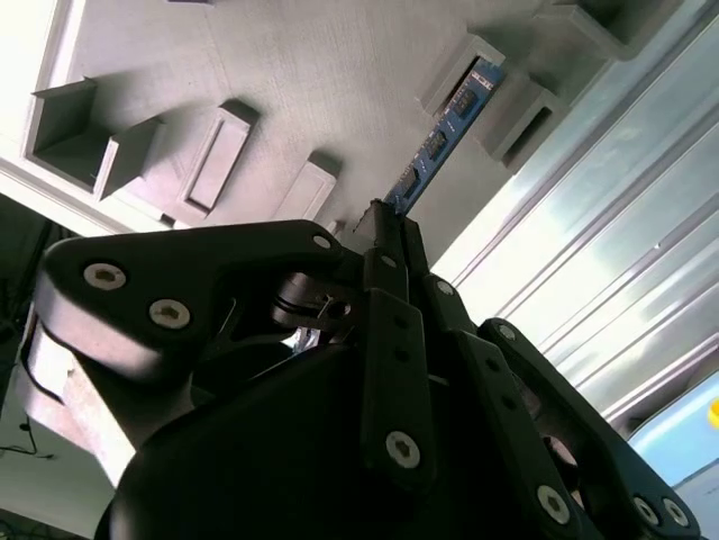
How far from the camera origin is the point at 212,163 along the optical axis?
22.0cm

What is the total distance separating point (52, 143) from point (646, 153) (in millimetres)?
286

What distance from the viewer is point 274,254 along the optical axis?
0.101m

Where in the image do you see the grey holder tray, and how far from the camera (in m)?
(218, 158), 0.218 m

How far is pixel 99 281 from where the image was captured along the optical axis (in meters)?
0.073

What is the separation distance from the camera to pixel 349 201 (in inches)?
9.26

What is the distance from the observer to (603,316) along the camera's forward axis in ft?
0.891

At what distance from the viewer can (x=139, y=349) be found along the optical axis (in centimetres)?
6.7

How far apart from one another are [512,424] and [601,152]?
0.189 meters

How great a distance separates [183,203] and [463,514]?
20.5 cm

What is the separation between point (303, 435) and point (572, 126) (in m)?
0.208

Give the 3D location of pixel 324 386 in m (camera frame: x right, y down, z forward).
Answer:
(-0.006, 0.022, 0.080)

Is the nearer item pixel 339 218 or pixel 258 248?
pixel 258 248

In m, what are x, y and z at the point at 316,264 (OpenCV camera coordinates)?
(-0.010, 0.000, 0.110)

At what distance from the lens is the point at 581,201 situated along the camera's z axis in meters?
0.235

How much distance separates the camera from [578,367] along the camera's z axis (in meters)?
0.292

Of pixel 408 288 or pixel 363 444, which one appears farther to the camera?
pixel 408 288

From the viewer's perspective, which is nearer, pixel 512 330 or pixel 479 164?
pixel 512 330
